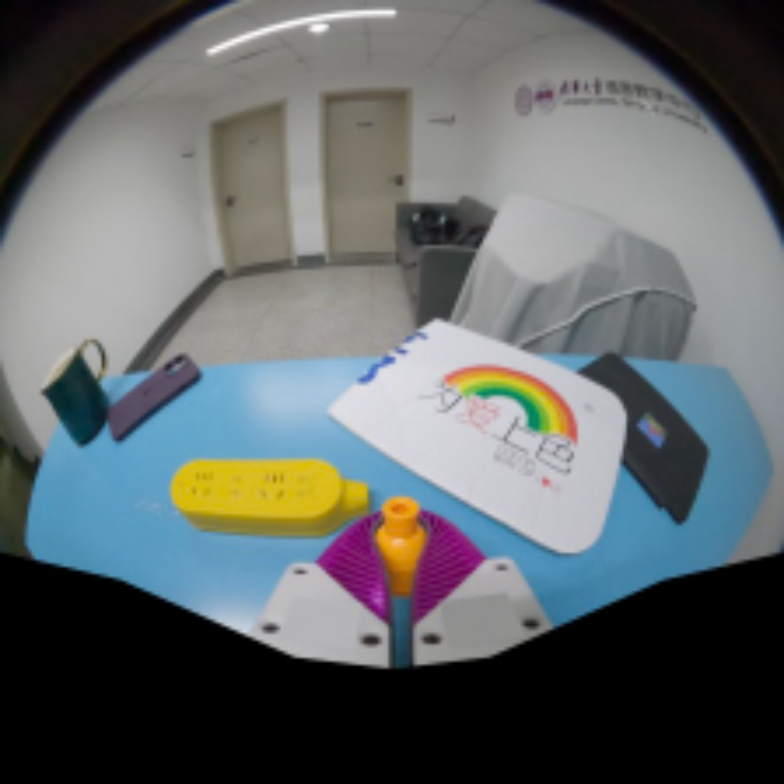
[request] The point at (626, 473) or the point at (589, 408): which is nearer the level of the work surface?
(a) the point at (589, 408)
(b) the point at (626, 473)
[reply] (b) the point at (626, 473)
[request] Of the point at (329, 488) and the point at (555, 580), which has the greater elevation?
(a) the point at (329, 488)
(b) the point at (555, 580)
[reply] (a) the point at (329, 488)
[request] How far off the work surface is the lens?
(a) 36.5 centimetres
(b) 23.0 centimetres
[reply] (b) 23.0 centimetres
